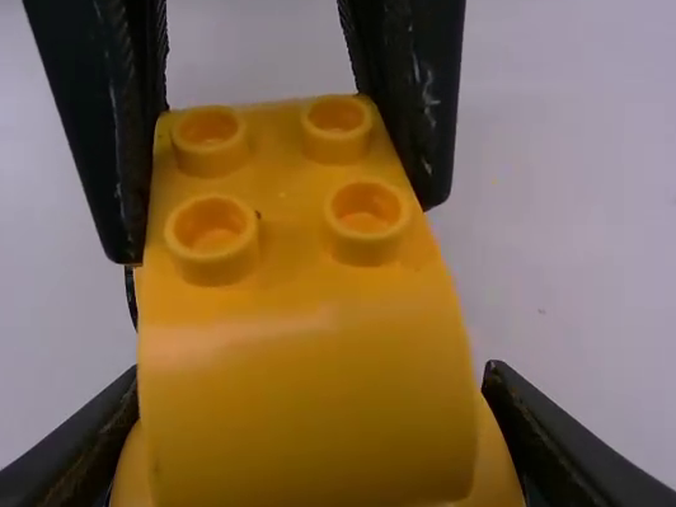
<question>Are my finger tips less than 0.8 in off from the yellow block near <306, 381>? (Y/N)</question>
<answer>N.</answer>
